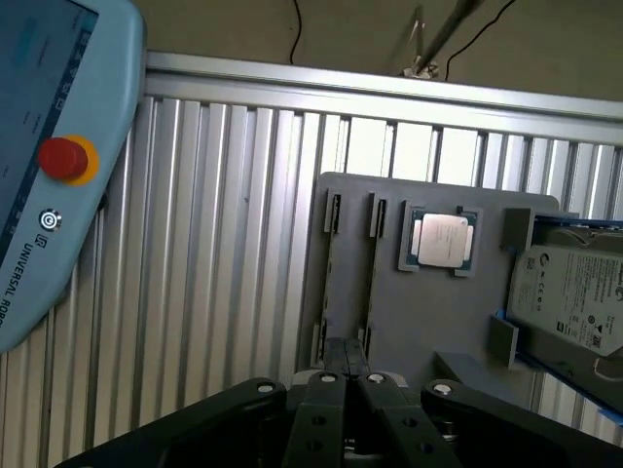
[INFO] teach pendant (x, y): <49, 166>
[INFO] pixel of the ribbed metal table: <215, 244>
[INFO] square processor position in the image: <443, 242>
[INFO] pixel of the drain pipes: drain pipes not visible
[INFO] holder pixel: <428, 312>
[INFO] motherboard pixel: no motherboard visible
